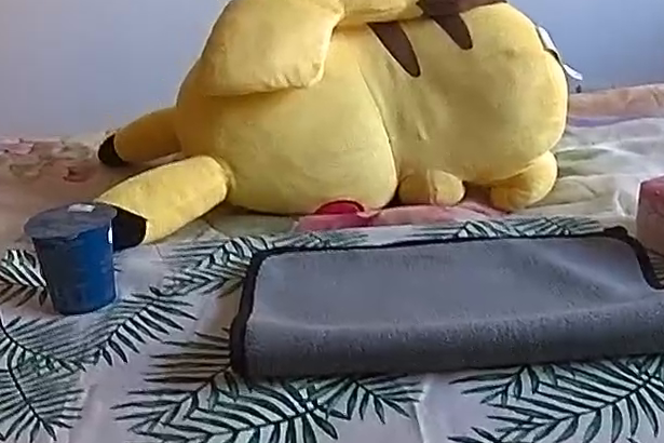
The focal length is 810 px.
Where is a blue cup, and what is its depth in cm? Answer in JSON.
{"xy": [70, 240], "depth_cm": 52.7}
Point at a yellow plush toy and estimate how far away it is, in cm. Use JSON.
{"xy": [316, 93], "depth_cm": 70.6}
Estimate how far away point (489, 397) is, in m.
0.443
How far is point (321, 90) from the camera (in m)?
0.707
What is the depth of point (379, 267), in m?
0.581
